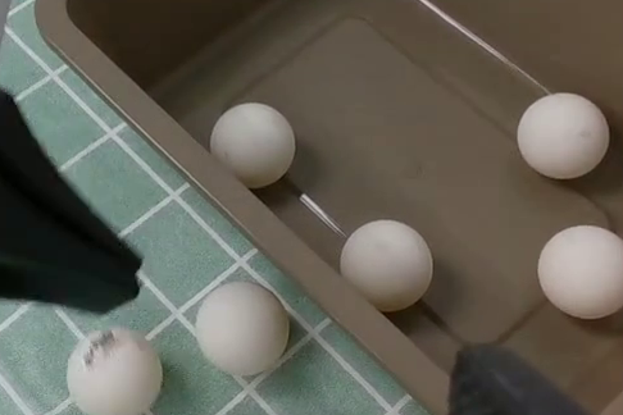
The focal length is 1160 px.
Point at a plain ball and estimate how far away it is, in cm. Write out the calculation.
Pixel: (563, 136)
Edges: (517, 135), (609, 135)
Size in the image = 609 - 517 = 92 px
Real size ~ 4.0 cm
Distance from the camera = focal length * real size / size in the image = 1160 * 4.0 / 92 = 50.4 cm
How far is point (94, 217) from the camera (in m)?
0.33
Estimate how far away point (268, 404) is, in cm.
50.0
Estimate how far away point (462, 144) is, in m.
0.57
